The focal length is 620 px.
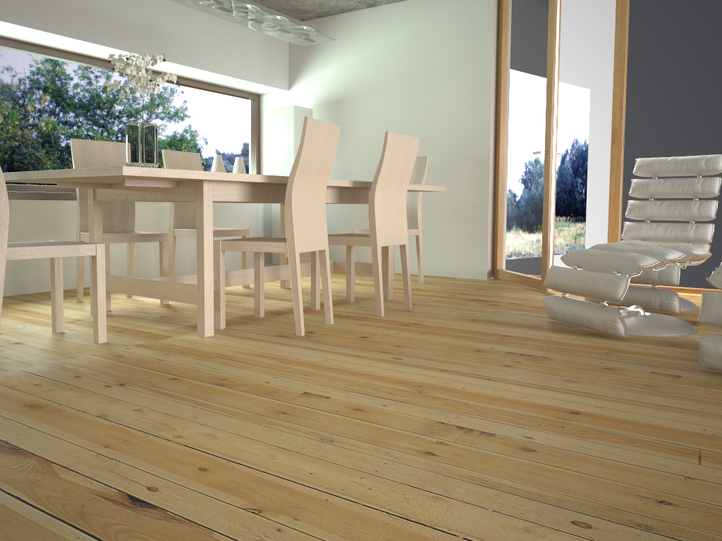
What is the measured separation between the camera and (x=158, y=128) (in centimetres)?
559

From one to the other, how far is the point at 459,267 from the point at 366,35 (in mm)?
2326

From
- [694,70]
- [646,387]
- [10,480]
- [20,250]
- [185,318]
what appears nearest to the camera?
[10,480]

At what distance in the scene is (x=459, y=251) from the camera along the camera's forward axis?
17.8 ft

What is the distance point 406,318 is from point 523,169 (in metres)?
2.01

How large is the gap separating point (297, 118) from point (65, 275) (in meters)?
2.50

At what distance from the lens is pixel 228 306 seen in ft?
12.4

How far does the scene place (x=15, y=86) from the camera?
179 inches

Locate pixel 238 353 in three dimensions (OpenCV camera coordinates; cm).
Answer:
(-50, 42, 256)

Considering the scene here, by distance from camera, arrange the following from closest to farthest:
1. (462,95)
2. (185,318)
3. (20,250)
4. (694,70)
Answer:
(20,250)
(185,318)
(694,70)
(462,95)

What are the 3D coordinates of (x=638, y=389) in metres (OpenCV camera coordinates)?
(0.93, 0.46, 2.11)

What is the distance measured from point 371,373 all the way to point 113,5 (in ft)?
12.5

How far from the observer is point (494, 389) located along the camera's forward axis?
6.84 feet

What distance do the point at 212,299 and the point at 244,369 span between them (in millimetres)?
675

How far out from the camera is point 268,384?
2.13m

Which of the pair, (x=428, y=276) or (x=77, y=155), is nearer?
(x=77, y=155)

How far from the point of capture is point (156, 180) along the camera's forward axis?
9.38 ft

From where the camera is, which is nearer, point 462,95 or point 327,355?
point 327,355

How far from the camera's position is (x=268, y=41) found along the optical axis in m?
6.09

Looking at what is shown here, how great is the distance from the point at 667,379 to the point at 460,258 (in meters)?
3.21

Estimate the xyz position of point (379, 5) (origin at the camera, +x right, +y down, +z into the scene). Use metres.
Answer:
(0.17, -2.25, 5.72)

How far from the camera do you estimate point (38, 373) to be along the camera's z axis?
88.3 inches
